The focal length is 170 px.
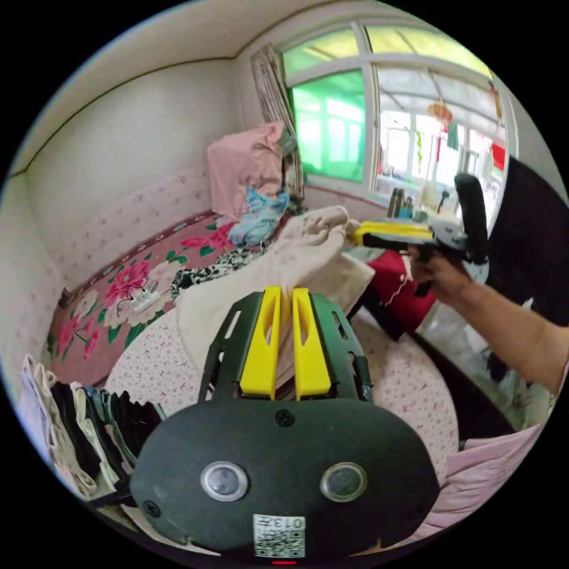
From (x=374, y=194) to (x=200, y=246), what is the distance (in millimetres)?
1570

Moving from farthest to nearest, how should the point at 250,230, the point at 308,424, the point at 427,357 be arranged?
the point at 250,230 → the point at 427,357 → the point at 308,424

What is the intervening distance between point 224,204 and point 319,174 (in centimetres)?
116.6

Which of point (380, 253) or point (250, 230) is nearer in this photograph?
point (380, 253)

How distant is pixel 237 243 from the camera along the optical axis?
1.373 metres

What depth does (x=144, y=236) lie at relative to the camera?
169.0cm

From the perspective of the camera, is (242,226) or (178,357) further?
(242,226)

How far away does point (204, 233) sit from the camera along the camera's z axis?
1596 mm

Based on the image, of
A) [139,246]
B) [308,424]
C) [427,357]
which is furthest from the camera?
[139,246]

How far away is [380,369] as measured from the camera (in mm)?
457

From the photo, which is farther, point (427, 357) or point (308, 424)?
point (427, 357)

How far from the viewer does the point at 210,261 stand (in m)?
1.229

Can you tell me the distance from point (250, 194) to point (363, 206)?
1074 millimetres

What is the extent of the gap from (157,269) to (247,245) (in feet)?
2.816

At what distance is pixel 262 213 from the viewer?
1328 mm

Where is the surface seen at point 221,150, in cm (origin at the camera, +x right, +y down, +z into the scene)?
(-74.1, -155.9, 140.1)

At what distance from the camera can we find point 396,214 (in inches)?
29.57

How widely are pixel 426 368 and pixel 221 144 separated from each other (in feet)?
7.968

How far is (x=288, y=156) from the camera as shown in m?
1.377

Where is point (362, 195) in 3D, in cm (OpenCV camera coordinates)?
(58.9, -73.3, 111.5)

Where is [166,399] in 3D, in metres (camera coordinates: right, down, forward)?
(-0.420, 0.380, 0.411)

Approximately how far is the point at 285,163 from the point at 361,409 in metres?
1.913

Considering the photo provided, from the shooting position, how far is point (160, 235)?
174.6cm
